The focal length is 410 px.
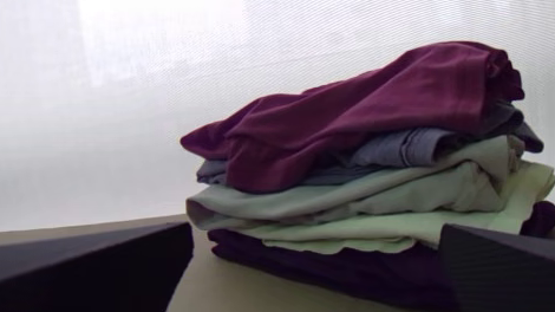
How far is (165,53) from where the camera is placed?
1.959 ft

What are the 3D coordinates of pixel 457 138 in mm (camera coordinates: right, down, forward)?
(116, -10, 245)

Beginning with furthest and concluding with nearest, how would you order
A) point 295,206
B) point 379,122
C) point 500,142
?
1. point 295,206
2. point 379,122
3. point 500,142

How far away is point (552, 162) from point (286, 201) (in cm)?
58.7

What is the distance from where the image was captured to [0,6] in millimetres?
574

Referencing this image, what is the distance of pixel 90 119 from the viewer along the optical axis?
2.044ft

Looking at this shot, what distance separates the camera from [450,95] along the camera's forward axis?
25.7 cm

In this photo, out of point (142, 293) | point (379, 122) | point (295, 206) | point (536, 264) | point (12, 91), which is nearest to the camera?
point (536, 264)

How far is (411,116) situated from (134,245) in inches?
8.67

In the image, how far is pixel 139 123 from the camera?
62.4 centimetres

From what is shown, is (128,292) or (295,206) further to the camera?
(295,206)

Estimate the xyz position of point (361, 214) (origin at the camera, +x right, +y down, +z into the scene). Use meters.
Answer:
(0.061, 0.043, 0.289)

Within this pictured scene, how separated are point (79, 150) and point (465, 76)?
1.982 ft

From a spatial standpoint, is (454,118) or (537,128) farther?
(537,128)

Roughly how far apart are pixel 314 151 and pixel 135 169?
1.363 feet

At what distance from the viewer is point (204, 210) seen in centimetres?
39.7

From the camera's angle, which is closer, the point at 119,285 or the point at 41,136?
the point at 119,285

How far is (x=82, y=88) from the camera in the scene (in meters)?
0.611

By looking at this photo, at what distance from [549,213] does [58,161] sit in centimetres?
71.6

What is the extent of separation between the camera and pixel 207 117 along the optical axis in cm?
62.1

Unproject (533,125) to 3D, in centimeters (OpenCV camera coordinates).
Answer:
(45.2, -4.9, 61.8)

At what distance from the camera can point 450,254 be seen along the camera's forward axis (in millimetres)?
97

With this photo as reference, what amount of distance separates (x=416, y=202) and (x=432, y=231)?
0.026m
